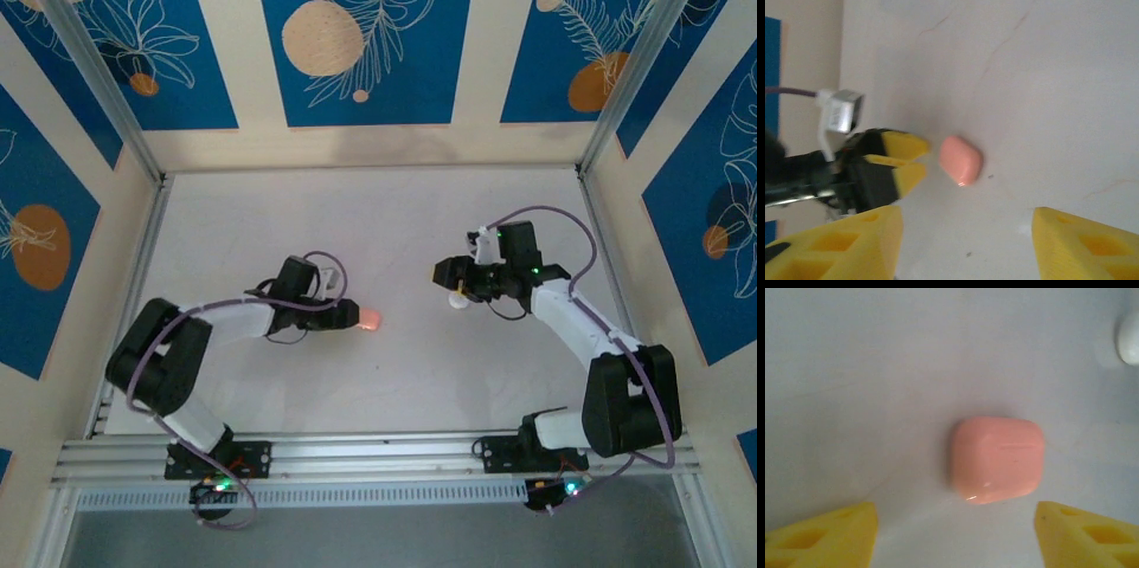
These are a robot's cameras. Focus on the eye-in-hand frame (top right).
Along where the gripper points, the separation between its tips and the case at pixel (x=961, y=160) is 158 mm.
